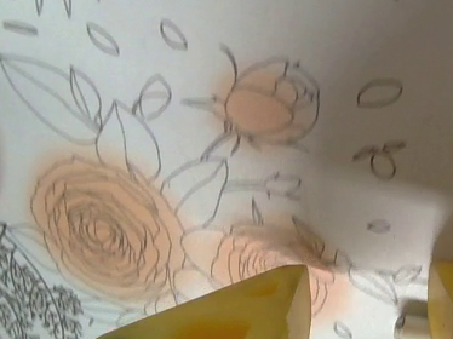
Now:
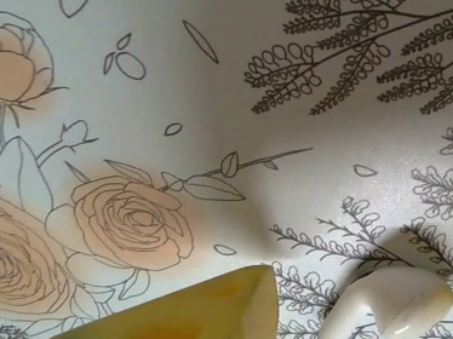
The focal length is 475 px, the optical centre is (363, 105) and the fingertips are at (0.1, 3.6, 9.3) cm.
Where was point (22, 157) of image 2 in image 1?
[212, 177]
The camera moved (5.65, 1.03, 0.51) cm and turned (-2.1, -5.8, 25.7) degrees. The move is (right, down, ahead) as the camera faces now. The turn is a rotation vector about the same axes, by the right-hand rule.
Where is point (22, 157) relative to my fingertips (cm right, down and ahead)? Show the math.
Same point in image 1: (212, 177)
Lens distortion: small
With the camera's turn undone = (212, 177) rotated by (2.1, 5.8, -25.7) degrees = (303, 205)
Parallax in x = 303 − 22 = 281 px
Pixels from centre = 303 − 363 = -60 px
Depth = (focal length × move right − pixels from centre × move ahead) ÷ parallax = (475 × 5.65 − (-60) × 0.51) ÷ 281 = (2683.75 − (-30.6)) ÷ 281 = 2714.35 ÷ 281 = 9.7 cm
Right of the camera = (x − centre x) × depth ÷ focal length = (22 − 363) × 9.7 ÷ 475 = -7.0 cm
Down from the camera = (y − centre y) × depth ÷ focal length = (157 − 105) × 9.7 ÷ 475 = 1.1 cm
Offset = (right, down, depth) − fingertips = (-7.0, 1.1, 9.7) − (0.1, 3.6, 9.3) = (-7.1, -2.5, 0.4) cm
Between the fingers? no
